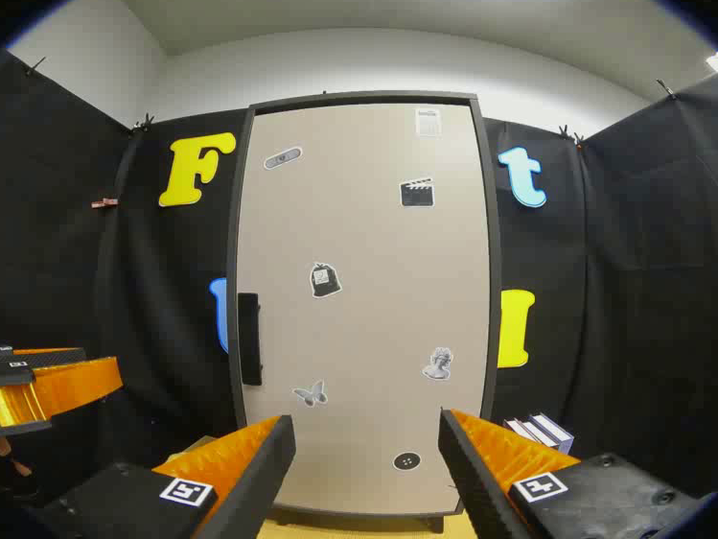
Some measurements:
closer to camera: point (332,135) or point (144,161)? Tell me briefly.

point (332,135)

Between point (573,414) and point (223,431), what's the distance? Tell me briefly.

Roughly 139.1 centimeters in a straight line.

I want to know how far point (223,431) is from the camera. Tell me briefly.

Looks like 91.1 centimeters.

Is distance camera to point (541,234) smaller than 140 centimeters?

Yes

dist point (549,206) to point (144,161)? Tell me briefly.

Somewhere around 164.8 centimeters.

